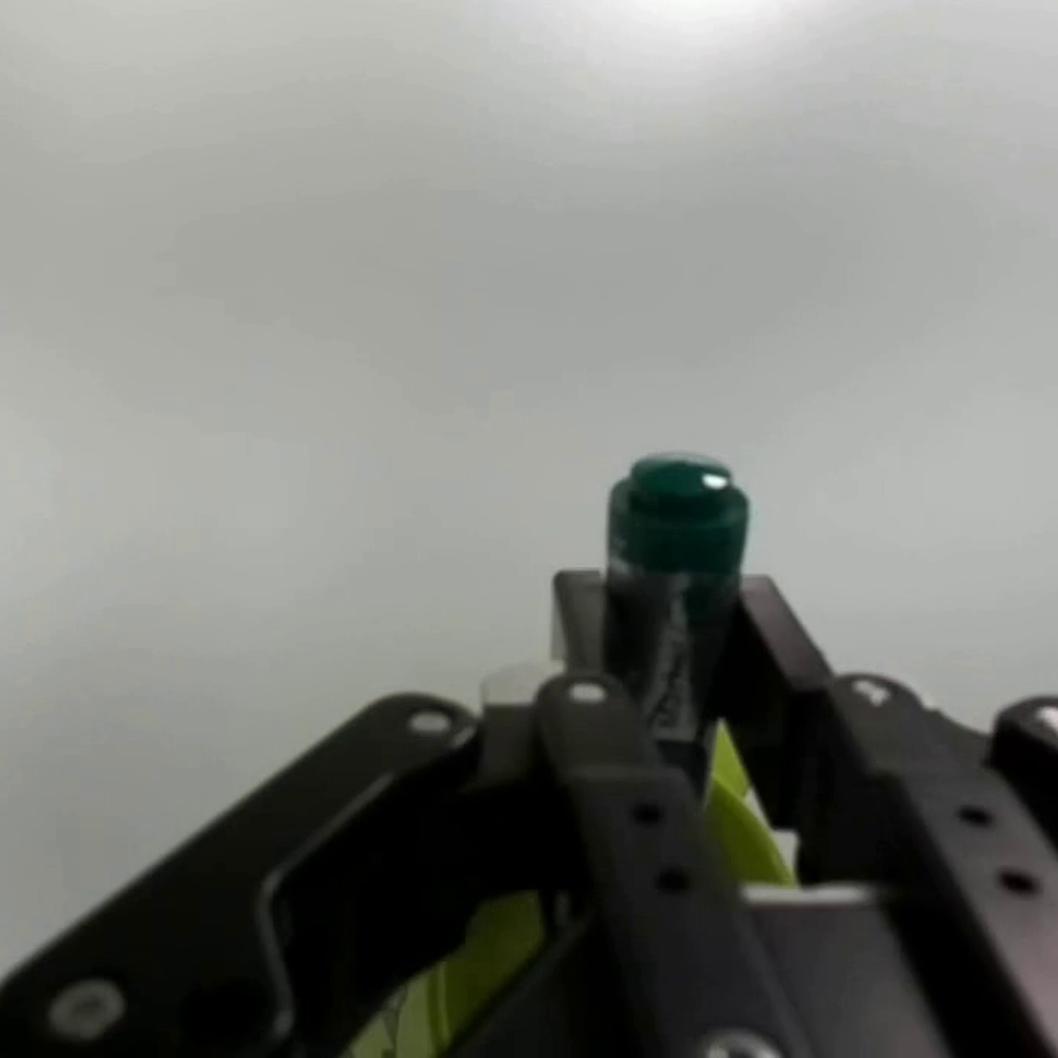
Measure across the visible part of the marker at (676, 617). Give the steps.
True span ≈ 1.7 cm
Endpoints: (606, 608), (729, 625)
Apparent span = sqrt((729 - 606)^2 + (625 - 608)^2) = 124 px
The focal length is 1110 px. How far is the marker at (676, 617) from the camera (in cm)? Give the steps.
Distance = focal length * true span / apparent span = 1110 * 1.7 / 124 = 15.2 cm
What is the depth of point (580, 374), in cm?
36.5
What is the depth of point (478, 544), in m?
0.328
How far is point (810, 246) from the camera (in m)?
0.439
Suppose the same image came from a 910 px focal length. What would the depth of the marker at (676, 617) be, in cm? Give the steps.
Distance = focal length * true span / apparent span = 910 * 1.7 / 124 = 12.5 cm
